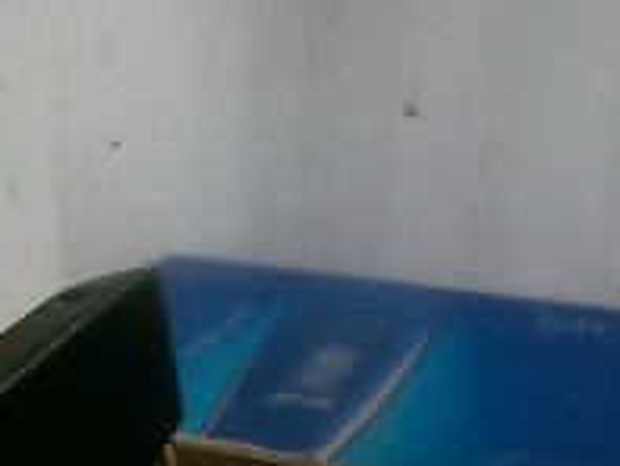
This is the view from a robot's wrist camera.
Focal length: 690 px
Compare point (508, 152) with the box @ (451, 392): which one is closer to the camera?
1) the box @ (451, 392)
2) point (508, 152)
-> 1
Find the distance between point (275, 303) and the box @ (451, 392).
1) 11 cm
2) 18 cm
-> 1
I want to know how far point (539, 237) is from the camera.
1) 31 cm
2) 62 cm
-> 1
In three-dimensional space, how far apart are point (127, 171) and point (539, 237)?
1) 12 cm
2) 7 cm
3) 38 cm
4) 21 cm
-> 4
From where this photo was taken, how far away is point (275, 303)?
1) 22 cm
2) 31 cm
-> 2
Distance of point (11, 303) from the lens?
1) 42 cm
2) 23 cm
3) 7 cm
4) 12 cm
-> 1
